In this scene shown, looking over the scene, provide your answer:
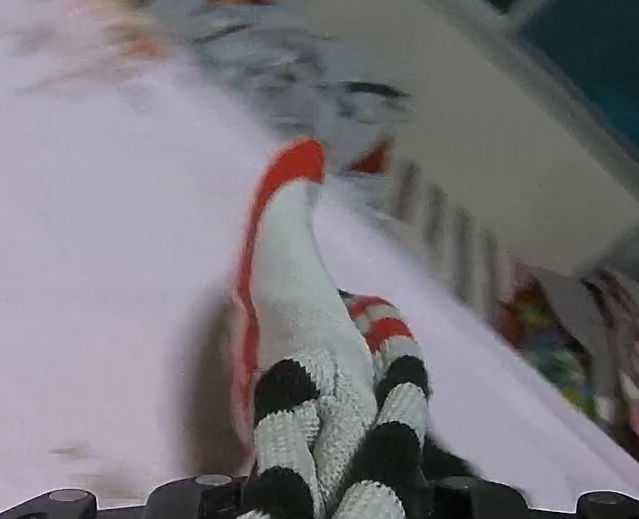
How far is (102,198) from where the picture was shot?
35.5cm

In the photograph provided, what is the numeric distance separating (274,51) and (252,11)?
4.57 inches

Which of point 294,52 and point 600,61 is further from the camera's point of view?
point 600,61

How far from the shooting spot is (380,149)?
5.048 feet

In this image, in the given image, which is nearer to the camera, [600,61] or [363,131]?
[363,131]

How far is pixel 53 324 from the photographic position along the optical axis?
0.270 m

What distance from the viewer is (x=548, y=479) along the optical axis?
466 mm

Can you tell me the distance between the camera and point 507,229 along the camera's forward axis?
6.330ft

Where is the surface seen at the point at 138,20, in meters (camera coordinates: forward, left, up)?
(0.552, 0.161, 0.213)

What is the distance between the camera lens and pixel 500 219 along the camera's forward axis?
1.920 meters

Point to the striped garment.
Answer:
(288, 255)

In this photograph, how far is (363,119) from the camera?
1468mm

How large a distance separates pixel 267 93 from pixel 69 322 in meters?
1.086

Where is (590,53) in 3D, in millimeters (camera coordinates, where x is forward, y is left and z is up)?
(1787, -788, 614)

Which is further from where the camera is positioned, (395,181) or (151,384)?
(395,181)

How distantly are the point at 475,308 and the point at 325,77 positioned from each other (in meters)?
0.618

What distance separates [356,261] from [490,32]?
4.962 feet

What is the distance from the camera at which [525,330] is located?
1434 millimetres
